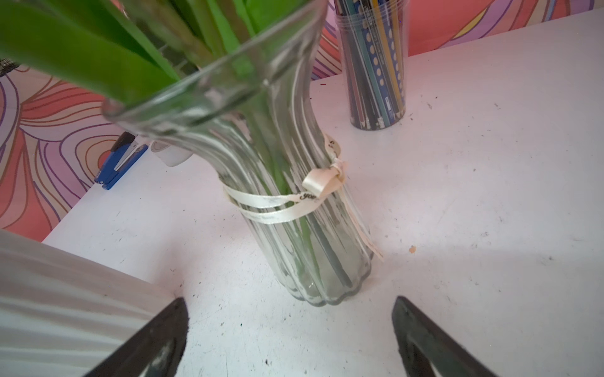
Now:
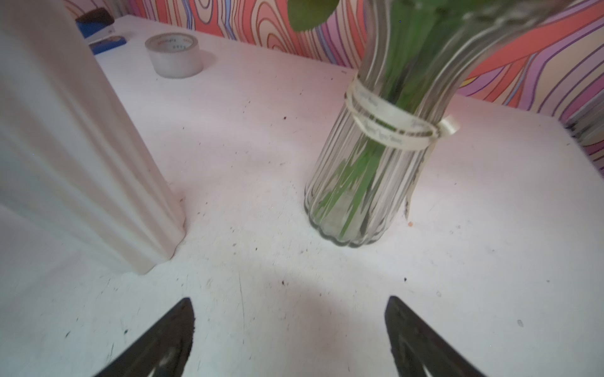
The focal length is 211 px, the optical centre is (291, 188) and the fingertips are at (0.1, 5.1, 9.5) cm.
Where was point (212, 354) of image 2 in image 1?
out of view
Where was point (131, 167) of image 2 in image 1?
[79, 305]
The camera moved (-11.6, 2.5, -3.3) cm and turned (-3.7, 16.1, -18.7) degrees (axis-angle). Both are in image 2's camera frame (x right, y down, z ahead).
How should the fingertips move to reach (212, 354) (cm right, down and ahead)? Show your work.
Same point in image 1: out of view, so can't triangulate
Depth ≈ 17.9 cm
Right of the camera ≈ -6.7 cm
Down from the camera ≈ 13.2 cm
Offset = (right, down, depth) − fingertips = (-6.7, 13.2, 17.9) − (0.1, 5.1, 9.5) = (-6.8, 8.1, 8.4) cm
Between the fingers? no
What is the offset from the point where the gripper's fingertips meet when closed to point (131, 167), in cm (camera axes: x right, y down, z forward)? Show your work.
Same point in image 1: (79, 305)
Lens distortion: small
With the camera's turn undone = (79, 305) rotated by (3.7, -16.1, 18.7) degrees = (-127, 221)
Disparity in x = -127 − 131 = -258 px
Pixels from centre = -127 − 291 = -418 px
Depth = (focal length × move right − pixels from centre × move ahead) / disparity = (211 × (-11.6) − (-418) × (-3.3)) / (-258) = (-2447.6 − 1379.4) / (-258) = -3827 / (-258) = 14.8 cm
Right of the camera ≈ -11.2 cm
Down from the camera ≈ -1.3 cm
Offset = (right, down, depth) − fingertips = (-11.2, -1.3, 14.8) − (0.1, 5.1, 9.5) = (-11.3, -6.4, 5.3) cm
Between the fingers? no
